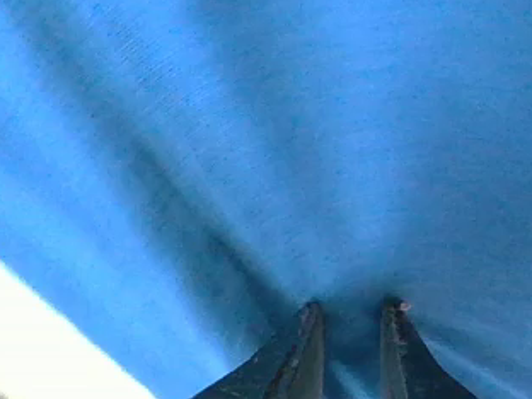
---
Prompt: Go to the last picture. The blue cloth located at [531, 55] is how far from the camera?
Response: 9.5 centimetres

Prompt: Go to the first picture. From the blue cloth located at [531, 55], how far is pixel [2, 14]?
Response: 9.3 centimetres

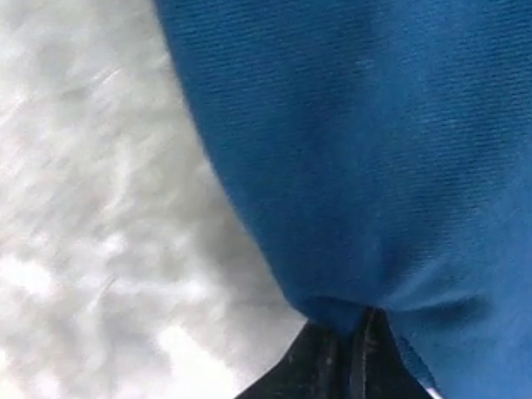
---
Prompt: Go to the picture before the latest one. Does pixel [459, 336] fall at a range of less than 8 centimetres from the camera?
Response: no

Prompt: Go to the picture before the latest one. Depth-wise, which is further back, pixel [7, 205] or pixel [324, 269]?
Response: pixel [7, 205]

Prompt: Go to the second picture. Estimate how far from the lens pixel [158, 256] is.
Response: 14.4 centimetres

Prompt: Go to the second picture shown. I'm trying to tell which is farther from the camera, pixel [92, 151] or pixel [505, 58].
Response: pixel [92, 151]

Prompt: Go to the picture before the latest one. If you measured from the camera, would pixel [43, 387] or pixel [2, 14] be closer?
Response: pixel [2, 14]

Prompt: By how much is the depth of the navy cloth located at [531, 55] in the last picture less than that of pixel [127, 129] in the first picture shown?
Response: 2.9 centimetres

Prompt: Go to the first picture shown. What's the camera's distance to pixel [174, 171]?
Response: 14.1 centimetres

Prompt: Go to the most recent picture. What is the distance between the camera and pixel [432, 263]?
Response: 12.5 centimetres

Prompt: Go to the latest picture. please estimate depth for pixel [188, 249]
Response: 14.3 centimetres

